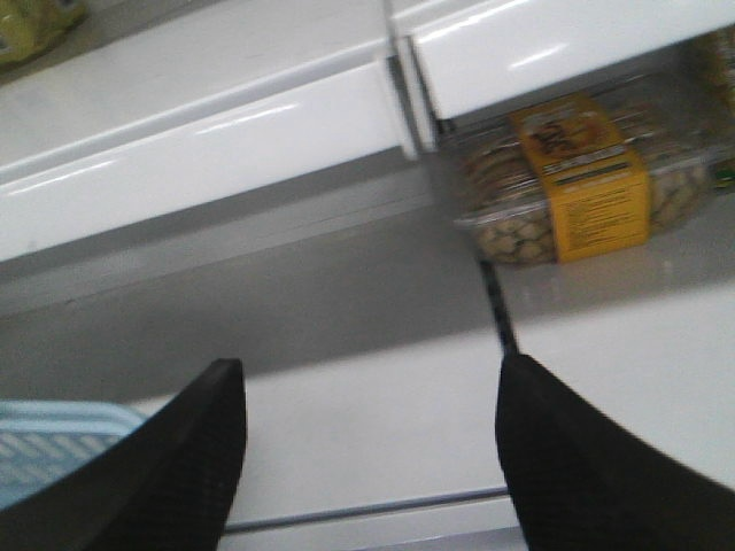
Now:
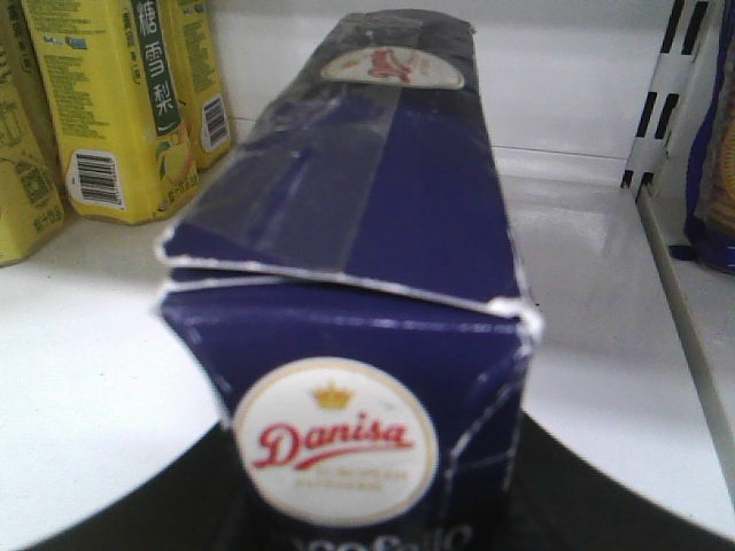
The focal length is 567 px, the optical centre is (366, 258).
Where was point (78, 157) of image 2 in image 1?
out of view
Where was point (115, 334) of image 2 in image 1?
[29, 86]
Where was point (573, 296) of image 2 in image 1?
out of view
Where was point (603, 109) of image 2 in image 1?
out of view
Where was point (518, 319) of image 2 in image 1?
out of view
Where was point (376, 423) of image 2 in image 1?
out of view
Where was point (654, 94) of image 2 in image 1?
out of view
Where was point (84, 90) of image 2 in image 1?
out of view
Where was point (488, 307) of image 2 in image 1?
out of view
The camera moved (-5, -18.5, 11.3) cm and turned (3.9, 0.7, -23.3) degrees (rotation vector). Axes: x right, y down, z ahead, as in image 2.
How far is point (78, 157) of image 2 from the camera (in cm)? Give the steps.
In image 1: out of view, so can't triangulate
Estimated depth ≈ 29.0 cm
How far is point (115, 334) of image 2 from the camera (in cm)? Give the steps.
In image 1: (29, 86)
Lens distortion: small
With the camera's turn undone = (29, 86) rotated by (-3.9, -0.7, 23.3) degrees = (115, 8)
Parallax in y = 8 − 334 = -326 px
Pixels from centre = 8 − 258 = -250 px
Depth = (focal length × move down − pixels from centre × move ahead) / parallax = (567 × (-18.5) − (-250) × 11.3) / (-326) = (-10489.5 − (-2825)) / (-326) = -7664.5 / (-326) = 23.5 cm
